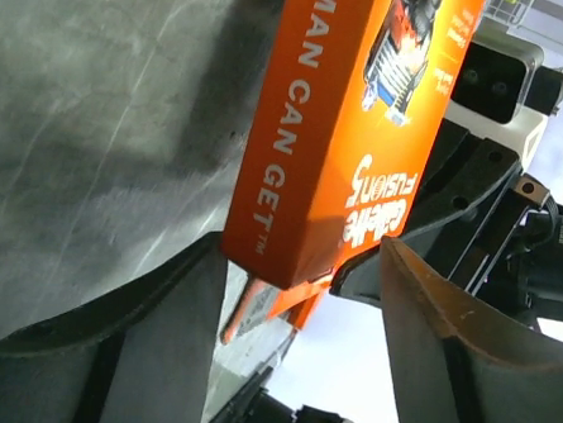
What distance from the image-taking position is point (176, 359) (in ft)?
0.340

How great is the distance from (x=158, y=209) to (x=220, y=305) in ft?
0.122

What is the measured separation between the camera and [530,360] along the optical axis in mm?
62

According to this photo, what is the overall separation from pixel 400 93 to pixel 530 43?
0.505 ft

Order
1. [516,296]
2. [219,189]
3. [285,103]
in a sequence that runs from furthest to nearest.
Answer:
[516,296] > [219,189] > [285,103]

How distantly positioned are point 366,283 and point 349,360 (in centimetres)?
80.0

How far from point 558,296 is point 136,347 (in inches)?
12.00

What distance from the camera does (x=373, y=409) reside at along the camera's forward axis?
3.149 feet

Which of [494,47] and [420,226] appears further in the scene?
[494,47]

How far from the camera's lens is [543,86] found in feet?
0.836

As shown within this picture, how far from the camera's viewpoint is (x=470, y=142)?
0.255m

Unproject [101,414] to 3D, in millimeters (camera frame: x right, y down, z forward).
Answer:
(-24, 27, 70)

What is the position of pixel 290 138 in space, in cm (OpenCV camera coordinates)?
(0.2, -1.8, 12.3)

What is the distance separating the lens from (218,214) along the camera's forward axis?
0.209m

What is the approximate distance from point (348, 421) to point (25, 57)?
2.139 ft

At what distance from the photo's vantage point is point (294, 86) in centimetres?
11.9

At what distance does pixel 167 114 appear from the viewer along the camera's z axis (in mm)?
132

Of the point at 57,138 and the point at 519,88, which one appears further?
the point at 519,88

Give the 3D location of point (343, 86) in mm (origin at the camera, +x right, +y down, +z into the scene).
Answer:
(15, -29, 115)

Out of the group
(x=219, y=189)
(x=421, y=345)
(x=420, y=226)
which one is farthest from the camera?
(x=420, y=226)

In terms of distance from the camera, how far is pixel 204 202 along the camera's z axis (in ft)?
0.615

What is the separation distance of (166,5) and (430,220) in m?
0.158

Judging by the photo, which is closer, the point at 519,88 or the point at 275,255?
the point at 275,255
